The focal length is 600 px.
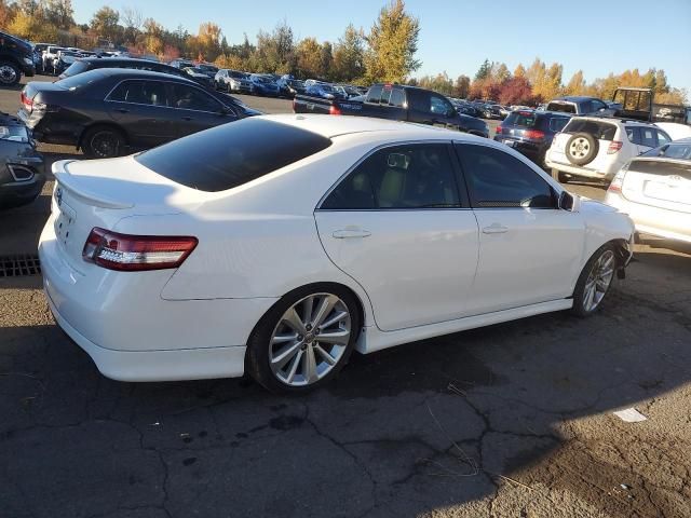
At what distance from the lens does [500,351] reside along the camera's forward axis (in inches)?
171

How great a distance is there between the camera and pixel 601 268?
5195 millimetres

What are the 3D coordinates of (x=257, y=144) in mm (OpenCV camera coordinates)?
(-541, -707, 3670)

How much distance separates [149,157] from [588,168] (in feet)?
35.1

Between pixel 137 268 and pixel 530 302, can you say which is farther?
pixel 530 302

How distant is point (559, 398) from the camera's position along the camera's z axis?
3.76 m

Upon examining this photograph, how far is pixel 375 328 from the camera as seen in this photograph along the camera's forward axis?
3.57m

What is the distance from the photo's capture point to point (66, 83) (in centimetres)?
942

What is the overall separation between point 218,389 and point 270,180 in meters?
1.24

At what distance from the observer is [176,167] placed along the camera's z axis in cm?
356

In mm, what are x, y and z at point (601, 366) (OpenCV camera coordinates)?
(1845, 773, 4297)

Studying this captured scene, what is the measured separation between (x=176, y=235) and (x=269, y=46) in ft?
236

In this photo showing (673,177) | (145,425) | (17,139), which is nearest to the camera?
(145,425)

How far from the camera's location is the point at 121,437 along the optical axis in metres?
2.91

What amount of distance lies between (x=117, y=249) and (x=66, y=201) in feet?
2.48

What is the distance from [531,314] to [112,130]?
24.7 feet

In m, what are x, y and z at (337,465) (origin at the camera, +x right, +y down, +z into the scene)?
(-0.04, 1.00, 2.88)

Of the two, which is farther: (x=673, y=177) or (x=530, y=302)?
(x=673, y=177)

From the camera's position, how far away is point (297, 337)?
3328 millimetres

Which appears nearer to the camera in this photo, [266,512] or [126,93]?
[266,512]

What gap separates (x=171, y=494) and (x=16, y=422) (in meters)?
0.96

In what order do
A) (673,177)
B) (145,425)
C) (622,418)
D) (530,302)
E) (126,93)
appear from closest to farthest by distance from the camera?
(145,425)
(622,418)
(530,302)
(673,177)
(126,93)

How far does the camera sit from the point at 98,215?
2.92 meters
